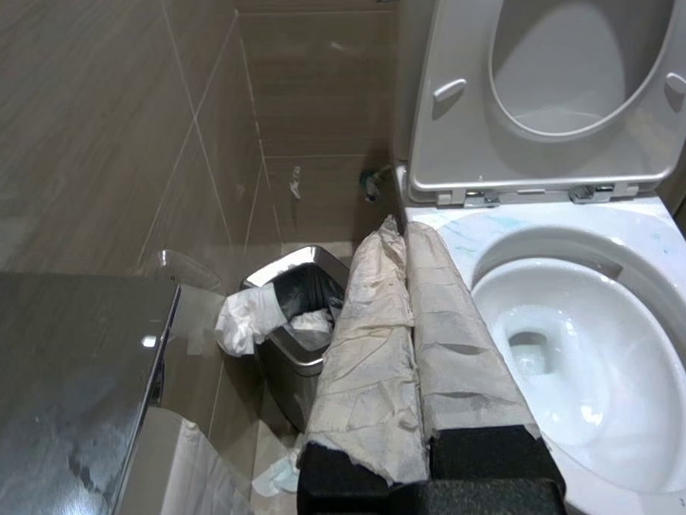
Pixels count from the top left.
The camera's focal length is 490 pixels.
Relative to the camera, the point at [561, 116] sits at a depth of 0.666m.
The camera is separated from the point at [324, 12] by 0.893m.
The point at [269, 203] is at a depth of 1.198m.
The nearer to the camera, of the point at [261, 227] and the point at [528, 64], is the point at [528, 64].
